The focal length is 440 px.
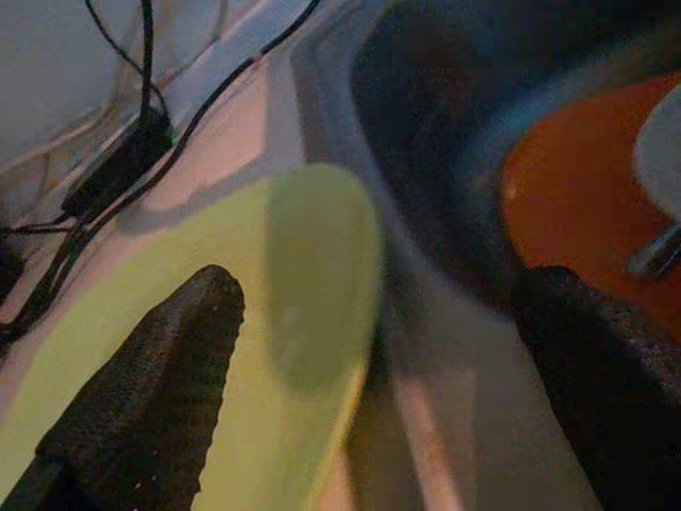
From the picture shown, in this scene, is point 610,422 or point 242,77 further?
point 242,77

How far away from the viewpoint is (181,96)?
42.3cm

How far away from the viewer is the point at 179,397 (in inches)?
2.76

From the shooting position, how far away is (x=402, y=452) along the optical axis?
0.105 meters

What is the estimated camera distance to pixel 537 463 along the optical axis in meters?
0.088

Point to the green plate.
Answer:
[309,287]

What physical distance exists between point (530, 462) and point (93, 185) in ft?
1.454

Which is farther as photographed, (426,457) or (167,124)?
(167,124)

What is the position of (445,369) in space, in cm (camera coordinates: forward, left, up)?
(11.3, -2.7, -2.9)

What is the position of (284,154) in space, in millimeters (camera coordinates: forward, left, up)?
(261, 35, 62)

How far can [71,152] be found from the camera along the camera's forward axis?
1.471ft

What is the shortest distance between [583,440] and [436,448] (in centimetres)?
3.6

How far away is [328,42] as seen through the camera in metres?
0.327

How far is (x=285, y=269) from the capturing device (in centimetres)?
16.9

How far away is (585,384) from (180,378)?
0.069 m

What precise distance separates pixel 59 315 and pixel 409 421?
333 mm

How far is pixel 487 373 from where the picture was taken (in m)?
0.106

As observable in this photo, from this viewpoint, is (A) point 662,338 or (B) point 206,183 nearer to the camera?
(A) point 662,338
